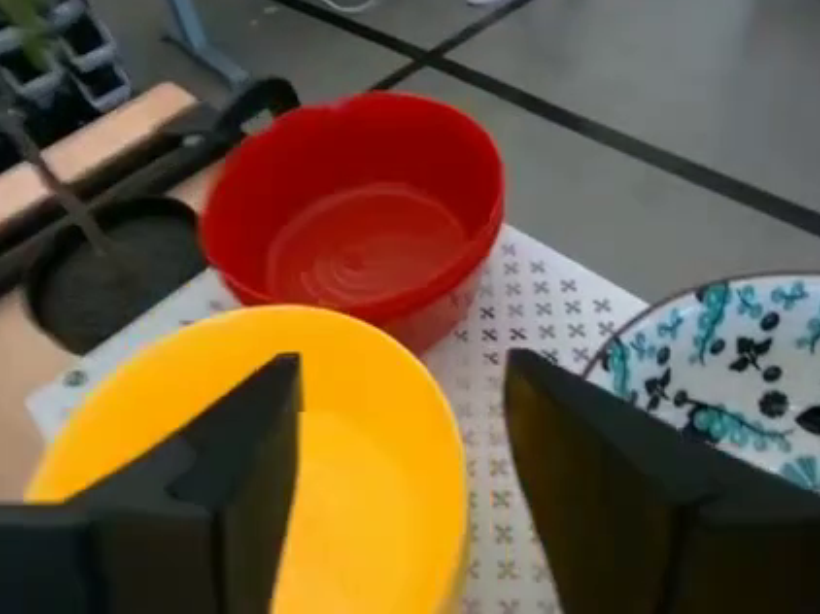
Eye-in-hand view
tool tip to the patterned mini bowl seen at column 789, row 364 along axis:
4.3 cm.
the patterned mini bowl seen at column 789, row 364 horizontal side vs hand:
Right.
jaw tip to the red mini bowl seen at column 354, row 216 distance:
18.6 cm.
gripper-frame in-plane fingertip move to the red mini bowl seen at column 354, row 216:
0.3 cm left / 2.4 cm down.
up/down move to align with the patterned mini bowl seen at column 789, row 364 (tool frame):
2.2 cm down.
